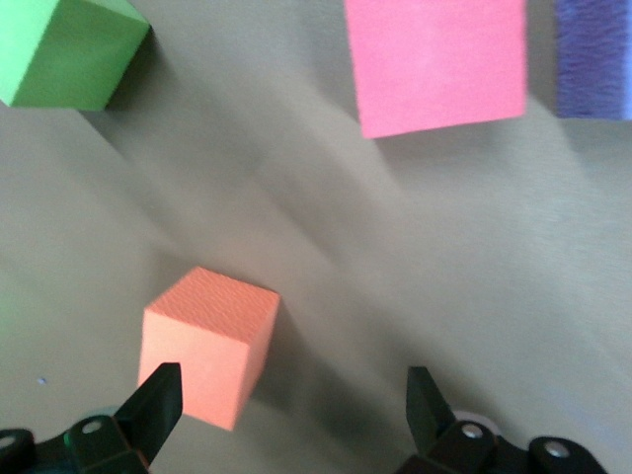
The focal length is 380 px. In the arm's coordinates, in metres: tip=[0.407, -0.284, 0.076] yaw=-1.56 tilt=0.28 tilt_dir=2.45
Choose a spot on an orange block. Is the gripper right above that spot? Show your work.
Orange block: pixel (207, 347)
Where the gripper would land: (326, 299)
Offset right in the image ~ -0.055 m
Offset up in the image ~ -0.004 m
Image right, in the arm's axes = (cos(yaw), sin(yaw)) = (cos(-1.56), sin(-1.56)) = (0.011, -1.000)
Image up, in the arm's axes = (-sin(yaw), cos(yaw)) = (1.000, 0.011)
Move = offset right * image right + offset up * image up = -0.055 * (0.011, -1.000) + (-0.004) * (1.000, 0.011) = (-0.005, 0.055) m
New position = tip + move = (0.407, -0.284) + (-0.005, 0.055) = (0.402, -0.229) m
Distance to move = sqrt((-0.005)**2 + 0.055**2) = 0.055 m
Lined up (within 0.02 m)? 0.055 >= 0.02, so no
